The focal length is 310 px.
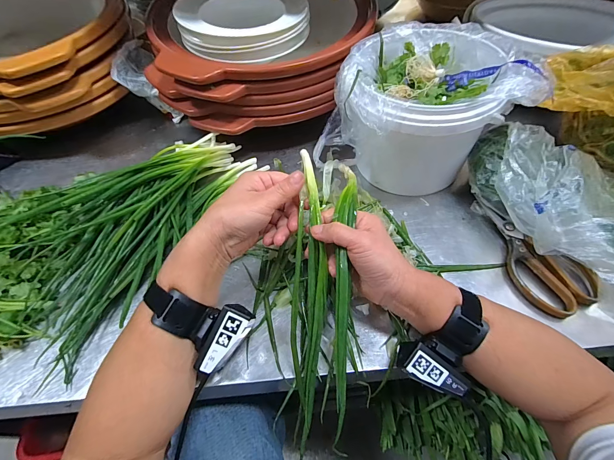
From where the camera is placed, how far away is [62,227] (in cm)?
40.3

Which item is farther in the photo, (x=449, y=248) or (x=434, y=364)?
(x=449, y=248)

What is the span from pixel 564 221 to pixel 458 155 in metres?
0.18

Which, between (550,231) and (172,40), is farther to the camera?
(172,40)

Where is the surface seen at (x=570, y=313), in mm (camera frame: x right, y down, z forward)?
(306, 97, 347)

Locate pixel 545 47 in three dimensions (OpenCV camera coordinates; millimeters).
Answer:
(379, -290, 489)

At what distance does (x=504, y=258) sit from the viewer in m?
0.41

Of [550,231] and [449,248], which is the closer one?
[550,231]

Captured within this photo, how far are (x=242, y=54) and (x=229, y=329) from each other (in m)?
0.42

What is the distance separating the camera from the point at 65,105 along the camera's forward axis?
0.48 m

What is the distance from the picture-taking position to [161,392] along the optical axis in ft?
0.91

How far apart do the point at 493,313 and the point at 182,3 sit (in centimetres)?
62.0

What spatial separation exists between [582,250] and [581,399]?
0.14 meters

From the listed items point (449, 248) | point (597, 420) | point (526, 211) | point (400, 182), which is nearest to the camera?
point (597, 420)

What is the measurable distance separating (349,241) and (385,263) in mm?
41

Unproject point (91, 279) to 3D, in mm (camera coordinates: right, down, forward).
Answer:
(-266, 61, 382)

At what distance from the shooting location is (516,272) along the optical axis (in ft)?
1.30

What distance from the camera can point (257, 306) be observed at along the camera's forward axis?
38.1 cm

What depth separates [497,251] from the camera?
1.380 ft

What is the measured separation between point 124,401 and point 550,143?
51.9 cm

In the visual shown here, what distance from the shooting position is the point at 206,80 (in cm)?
45.2

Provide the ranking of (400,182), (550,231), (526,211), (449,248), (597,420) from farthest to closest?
(400,182) > (449,248) > (526,211) > (550,231) > (597,420)

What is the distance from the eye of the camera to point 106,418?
258mm
